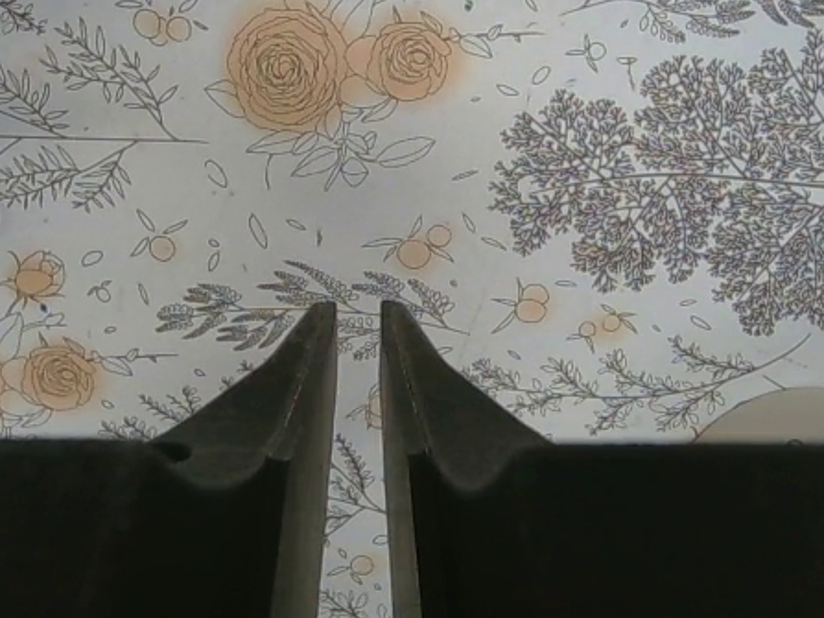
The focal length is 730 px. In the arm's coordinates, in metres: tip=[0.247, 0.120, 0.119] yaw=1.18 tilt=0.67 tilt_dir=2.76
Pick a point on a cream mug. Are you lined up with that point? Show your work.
Cream mug: pixel (812, 415)
Spot straight below the gripper: (363, 219)
Error right in the picture: about 0.163 m
Error up in the picture: about -0.071 m
Picture right, in the arm's axes = (cos(yaw), sin(yaw)) = (cos(1.18), sin(1.18)) = (0.381, 0.925)
Picture up, in the arm's axes = (-sin(yaw), cos(yaw)) = (-0.925, 0.381)
Move = error right * picture right + error up * picture up = 0.163 * (0.381, 0.925) + (-0.071) * (-0.925, 0.381) = (0.128, 0.124) m
New position = tip + move = (0.247, 0.120) + (0.128, 0.124) = (0.375, 0.244) m
Length of the move = sqrt(0.128^2 + 0.124^2) = 0.178 m
Lined up (within 0.02 m)? 0.178 >= 0.02, so no
